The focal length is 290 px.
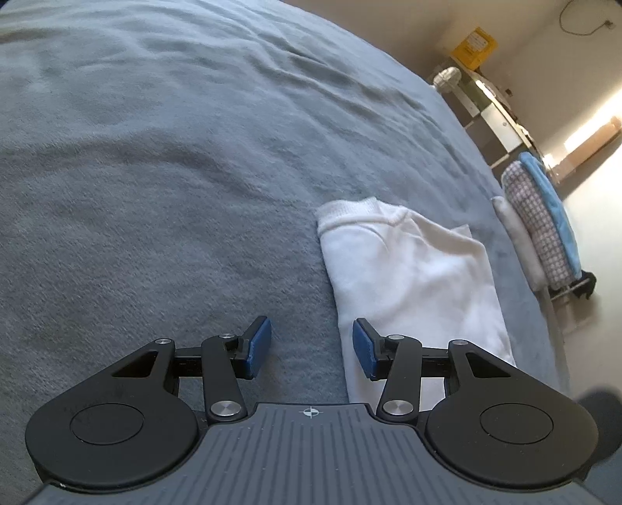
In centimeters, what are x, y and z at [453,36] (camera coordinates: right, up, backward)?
(87.6, 136.3, -126.3)

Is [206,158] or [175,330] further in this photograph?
[206,158]

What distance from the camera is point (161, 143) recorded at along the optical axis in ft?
0.590

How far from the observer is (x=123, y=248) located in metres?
0.139

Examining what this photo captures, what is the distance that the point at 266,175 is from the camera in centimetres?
22.1

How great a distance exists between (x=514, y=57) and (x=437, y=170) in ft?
6.486

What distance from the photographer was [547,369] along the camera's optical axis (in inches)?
15.19

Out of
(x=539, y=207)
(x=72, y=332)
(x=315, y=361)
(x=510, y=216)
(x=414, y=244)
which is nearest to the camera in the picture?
(x=72, y=332)

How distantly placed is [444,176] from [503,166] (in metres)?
1.118

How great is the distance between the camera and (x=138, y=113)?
0.180 m

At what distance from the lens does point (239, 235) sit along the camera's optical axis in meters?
0.184

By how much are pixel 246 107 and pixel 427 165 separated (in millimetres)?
303

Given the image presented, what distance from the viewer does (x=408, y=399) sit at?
67 millimetres

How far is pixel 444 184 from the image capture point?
16.80 inches

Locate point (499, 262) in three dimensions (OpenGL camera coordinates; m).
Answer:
(0.317, -0.011, -0.421)

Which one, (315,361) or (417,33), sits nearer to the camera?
(315,361)

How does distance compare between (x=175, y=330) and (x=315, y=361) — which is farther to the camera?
(x=315, y=361)

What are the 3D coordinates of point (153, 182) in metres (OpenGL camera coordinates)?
(-0.103, 0.048, -0.166)

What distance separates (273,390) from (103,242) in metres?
0.128

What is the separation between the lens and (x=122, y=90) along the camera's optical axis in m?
0.180

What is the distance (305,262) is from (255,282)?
4.2 centimetres

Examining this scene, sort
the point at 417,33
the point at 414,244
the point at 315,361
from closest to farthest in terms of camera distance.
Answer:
the point at 315,361 → the point at 414,244 → the point at 417,33

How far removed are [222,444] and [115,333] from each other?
105 mm
